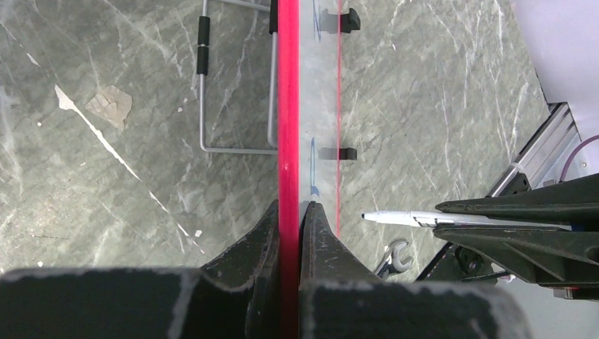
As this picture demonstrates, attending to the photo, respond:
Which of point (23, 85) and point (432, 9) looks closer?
point (23, 85)

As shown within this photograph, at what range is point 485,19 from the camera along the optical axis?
53.1 centimetres

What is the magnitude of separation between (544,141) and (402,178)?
1.128 feet

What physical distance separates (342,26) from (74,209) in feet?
1.065

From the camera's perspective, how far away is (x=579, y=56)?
22.65 inches

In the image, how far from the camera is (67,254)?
305 mm

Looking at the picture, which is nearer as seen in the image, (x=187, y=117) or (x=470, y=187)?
(x=187, y=117)

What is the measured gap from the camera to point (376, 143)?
0.445m

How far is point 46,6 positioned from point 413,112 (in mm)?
407

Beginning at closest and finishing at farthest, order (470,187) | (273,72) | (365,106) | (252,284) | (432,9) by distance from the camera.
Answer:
(252,284) → (273,72) → (365,106) → (432,9) → (470,187)

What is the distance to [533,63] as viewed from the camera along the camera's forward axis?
2.087 ft

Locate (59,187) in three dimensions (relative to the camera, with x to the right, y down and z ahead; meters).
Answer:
(-0.201, 0.015, 0.300)

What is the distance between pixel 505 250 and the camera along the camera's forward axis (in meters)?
0.215

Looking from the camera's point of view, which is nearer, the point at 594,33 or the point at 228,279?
the point at 228,279

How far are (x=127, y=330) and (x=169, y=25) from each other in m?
0.350

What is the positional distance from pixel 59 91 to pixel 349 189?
306 mm

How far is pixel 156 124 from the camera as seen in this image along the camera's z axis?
1.084 ft

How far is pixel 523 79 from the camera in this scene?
582 mm

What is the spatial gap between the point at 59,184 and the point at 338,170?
0.276 meters

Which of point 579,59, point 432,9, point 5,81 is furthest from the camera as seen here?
point 579,59

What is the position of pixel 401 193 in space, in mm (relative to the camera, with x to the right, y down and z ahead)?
(137, 32, 468)

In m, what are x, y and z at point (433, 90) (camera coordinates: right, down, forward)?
(0.190, -0.111, 0.487)

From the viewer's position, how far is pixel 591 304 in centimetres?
72.4
